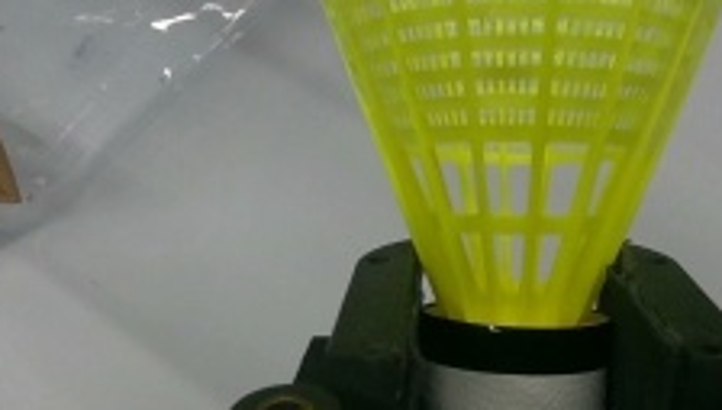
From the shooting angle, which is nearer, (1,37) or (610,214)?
(610,214)

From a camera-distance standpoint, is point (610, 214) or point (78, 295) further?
point (78, 295)

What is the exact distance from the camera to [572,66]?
0.214 ft

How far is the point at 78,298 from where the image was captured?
0.250m

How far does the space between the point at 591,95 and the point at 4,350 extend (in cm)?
23.4

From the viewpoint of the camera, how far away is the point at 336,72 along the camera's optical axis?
0.917 ft

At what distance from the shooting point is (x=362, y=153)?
264 millimetres

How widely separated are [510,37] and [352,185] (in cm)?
19.4

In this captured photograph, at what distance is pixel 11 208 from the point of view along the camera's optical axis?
0.267 metres

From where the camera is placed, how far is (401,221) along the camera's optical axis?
25.1 centimetres

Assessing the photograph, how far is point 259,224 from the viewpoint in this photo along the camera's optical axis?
255mm

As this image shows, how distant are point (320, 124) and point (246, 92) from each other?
0.032 metres

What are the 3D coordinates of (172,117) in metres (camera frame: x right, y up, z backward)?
(-0.069, 0.032, -0.277)

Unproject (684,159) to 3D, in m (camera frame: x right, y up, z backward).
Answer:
(0.121, 0.017, -0.250)

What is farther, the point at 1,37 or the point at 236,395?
the point at 1,37

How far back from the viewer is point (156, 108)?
27.9 cm

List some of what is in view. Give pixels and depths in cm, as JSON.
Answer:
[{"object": "yellow shuttlecock", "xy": [530, 82], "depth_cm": 6.6}]
